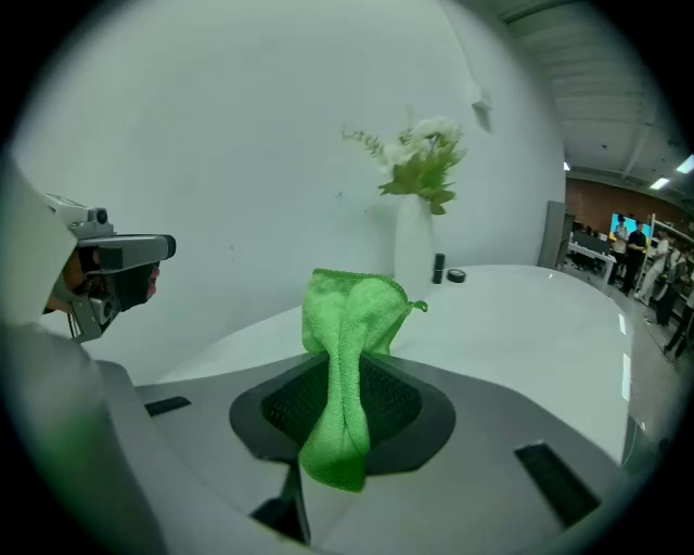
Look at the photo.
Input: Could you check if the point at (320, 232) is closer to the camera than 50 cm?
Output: Yes
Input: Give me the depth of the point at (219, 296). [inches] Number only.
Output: 12.6
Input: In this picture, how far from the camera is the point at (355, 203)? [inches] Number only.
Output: 13.6
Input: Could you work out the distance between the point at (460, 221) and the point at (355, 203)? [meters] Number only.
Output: 0.352
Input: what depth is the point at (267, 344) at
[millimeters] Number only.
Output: 248
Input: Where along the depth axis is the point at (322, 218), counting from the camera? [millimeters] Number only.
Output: 337
